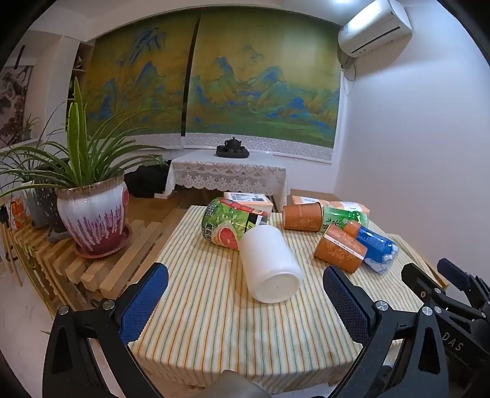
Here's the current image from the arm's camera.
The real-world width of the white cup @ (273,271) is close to 66 millimetres.
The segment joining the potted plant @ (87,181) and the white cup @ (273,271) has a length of 343 millimetres.
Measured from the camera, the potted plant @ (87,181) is 250 millimetres away.
